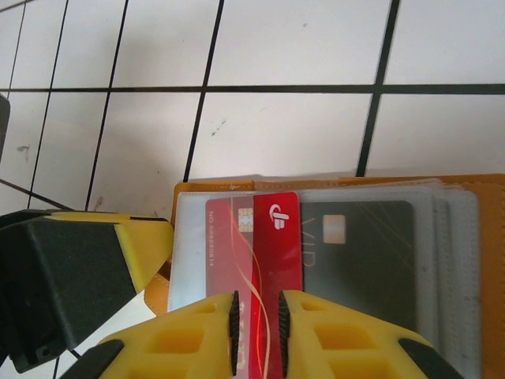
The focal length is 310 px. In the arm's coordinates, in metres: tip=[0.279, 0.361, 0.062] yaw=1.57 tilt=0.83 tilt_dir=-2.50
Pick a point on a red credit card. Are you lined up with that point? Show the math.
Red credit card: pixel (264, 237)
Going straight down, the gripper lands at: (311, 290)
Offset right in the image ≈ -0.020 m
Offset up in the image ≈ 0.022 m
Image right, in the arm's axes = (cos(yaw), sin(yaw)) = (cos(1.57), sin(1.57)) = (0.001, 1.000)
Image up, in the arm's axes = (-sin(yaw), cos(yaw)) = (-1.000, 0.001)
Move = offset right × image right + offset up × image up = -0.020 × (0.001, 1.000) + 0.022 × (-1.000, 0.001) = (-0.022, -0.020) m
Target = tip + move = (0.279, 0.361) + (-0.022, -0.020) = (0.257, 0.341) m
Distance to move = √((-0.022)² + (-0.020)²) = 0.030 m
Lined up (within 0.02 m)? 0.030 ≥ 0.02, so no
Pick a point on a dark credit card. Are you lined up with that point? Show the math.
Dark credit card: pixel (359, 253)
Going straight down, the gripper lands at: (311, 290)
Offset right in the image ≈ 0.019 m
Offset up in the image ≈ 0.015 m
Image right, in the arm's axes = (cos(yaw), sin(yaw)) = (cos(1.57), sin(1.57)) = (0.001, 1.000)
Image up, in the arm's axes = (-sin(yaw), cos(yaw)) = (-1.000, 0.001)
Move = offset right × image right + offset up × image up = 0.019 × (0.001, 1.000) + 0.015 × (-1.000, 0.001) = (-0.015, 0.019) m
Target = tip + move = (0.279, 0.361) + (-0.015, 0.019) = (0.264, 0.380) m
Distance to move = √((-0.015)² + 0.019²) = 0.024 m
Lined up (within 0.02 m)? 0.024 ≥ 0.02, so no
